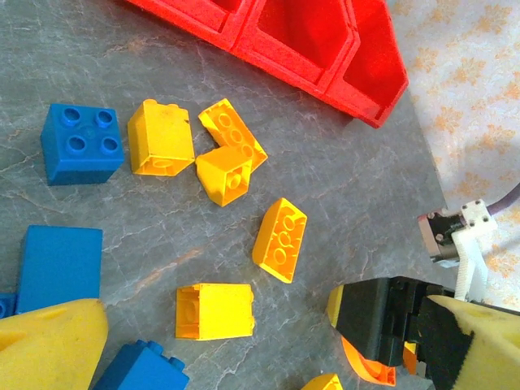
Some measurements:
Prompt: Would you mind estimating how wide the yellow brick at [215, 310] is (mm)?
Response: 31 mm

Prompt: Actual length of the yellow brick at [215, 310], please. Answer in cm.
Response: 5.0 cm

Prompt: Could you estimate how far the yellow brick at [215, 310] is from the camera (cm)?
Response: 19.1 cm

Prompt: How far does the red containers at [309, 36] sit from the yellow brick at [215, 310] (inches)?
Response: 12.6 in

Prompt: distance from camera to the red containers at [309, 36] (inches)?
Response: 14.5 in

